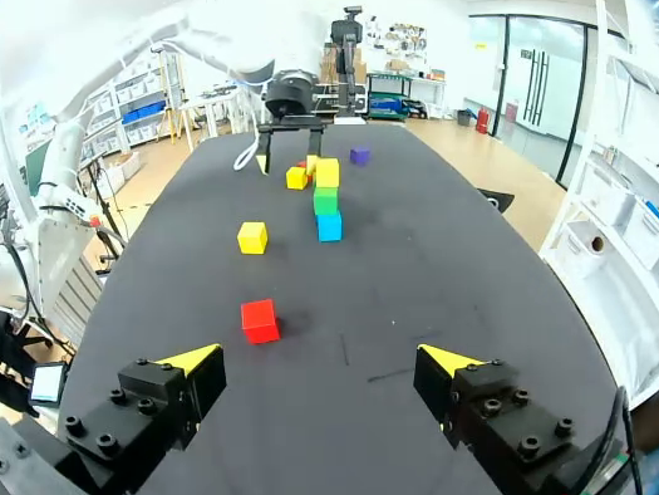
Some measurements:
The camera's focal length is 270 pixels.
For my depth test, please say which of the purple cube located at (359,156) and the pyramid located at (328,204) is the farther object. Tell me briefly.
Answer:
The purple cube sits farther back.
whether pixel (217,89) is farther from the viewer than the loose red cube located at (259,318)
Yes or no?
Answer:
yes
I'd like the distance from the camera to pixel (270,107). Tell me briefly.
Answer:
41.5 centimetres, roughly.
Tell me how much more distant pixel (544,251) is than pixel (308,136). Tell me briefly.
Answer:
53.5 centimetres farther.
